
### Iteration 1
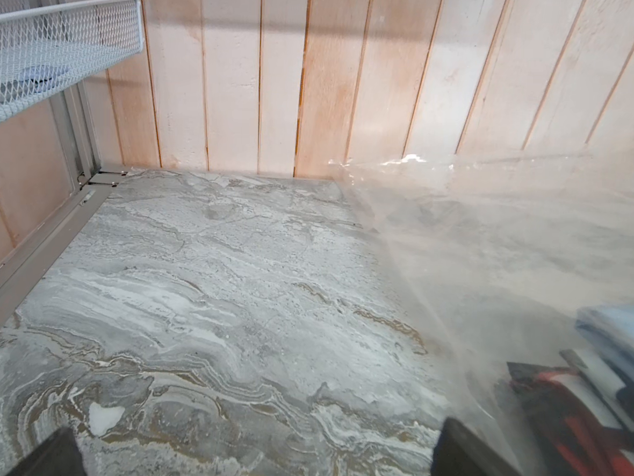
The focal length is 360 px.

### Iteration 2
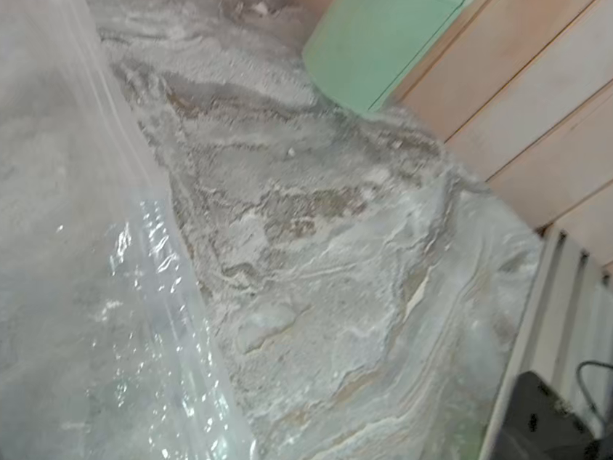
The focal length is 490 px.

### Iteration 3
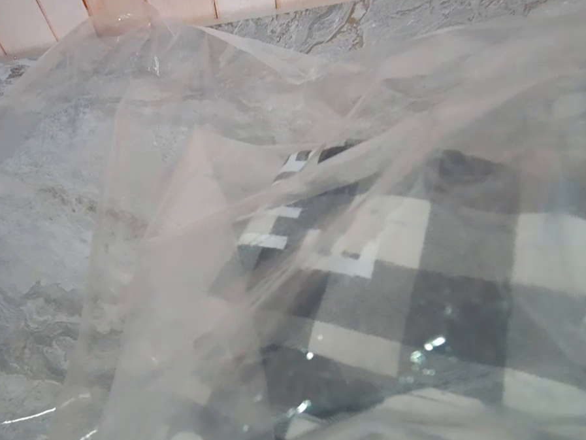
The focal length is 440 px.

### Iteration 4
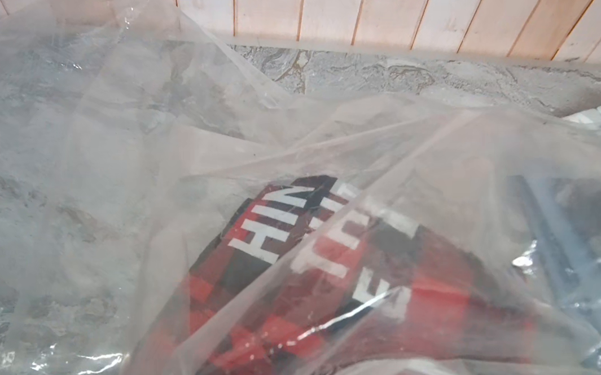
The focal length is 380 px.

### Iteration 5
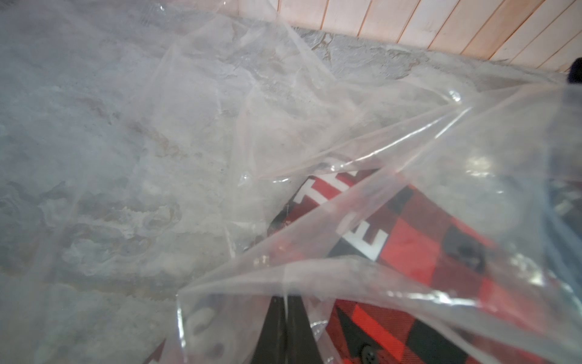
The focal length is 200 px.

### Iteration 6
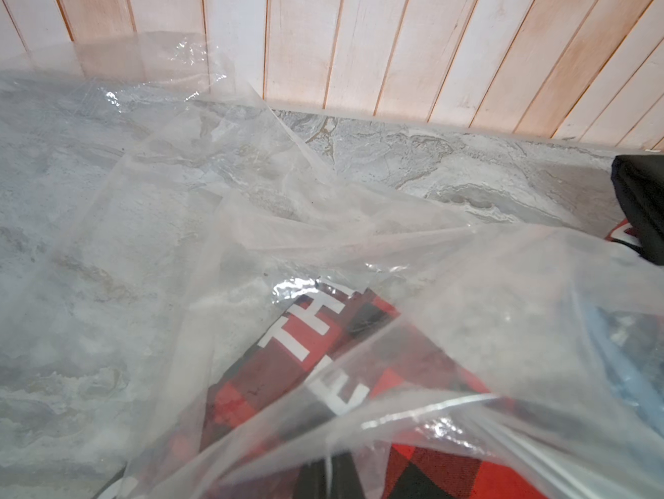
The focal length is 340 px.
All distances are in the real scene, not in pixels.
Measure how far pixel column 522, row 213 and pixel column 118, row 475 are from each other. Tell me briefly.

Approximately 41.0 cm.

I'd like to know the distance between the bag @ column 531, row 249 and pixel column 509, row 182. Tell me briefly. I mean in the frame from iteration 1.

Looks like 14.7 cm.

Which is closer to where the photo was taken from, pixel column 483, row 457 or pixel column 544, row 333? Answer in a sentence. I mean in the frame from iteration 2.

Pretty sure it's pixel column 483, row 457.

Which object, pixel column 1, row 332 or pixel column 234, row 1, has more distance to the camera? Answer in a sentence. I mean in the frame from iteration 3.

The farther one is pixel column 234, row 1.

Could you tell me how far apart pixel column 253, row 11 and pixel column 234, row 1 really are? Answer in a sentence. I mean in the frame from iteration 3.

I get 2.1 cm.

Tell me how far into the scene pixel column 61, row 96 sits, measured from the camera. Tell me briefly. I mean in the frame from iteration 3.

About 42.0 cm from the camera.

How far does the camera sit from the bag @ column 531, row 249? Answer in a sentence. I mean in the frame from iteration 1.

Its depth is about 38.2 cm.

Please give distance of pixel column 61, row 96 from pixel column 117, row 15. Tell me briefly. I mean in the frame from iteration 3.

Estimated: 11.5 cm.

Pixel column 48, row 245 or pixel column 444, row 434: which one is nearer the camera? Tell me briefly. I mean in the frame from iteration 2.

Pixel column 48, row 245, it seems.

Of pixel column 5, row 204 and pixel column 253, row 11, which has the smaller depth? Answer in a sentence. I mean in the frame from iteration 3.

Pixel column 5, row 204 is closer.

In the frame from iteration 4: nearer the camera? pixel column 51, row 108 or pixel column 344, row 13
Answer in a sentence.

Pixel column 51, row 108 is closer to the camera.

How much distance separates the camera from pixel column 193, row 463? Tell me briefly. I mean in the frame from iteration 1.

Depth: 18.7 cm.

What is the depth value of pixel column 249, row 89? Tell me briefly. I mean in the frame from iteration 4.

Estimated at 41.0 cm.

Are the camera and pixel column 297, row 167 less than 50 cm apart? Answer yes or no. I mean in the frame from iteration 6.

yes

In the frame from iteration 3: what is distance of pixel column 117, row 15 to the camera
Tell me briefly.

Estimated at 48.2 cm.

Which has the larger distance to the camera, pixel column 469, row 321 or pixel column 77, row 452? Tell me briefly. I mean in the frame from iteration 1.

Pixel column 469, row 321, by depth.

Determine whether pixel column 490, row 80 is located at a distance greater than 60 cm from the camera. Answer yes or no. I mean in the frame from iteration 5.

no

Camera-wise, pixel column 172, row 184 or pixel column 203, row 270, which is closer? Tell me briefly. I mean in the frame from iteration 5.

Pixel column 203, row 270, I think.

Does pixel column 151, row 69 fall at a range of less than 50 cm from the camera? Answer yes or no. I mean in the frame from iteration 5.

yes

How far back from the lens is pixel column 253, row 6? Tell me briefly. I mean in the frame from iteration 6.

Looks like 36.3 cm.

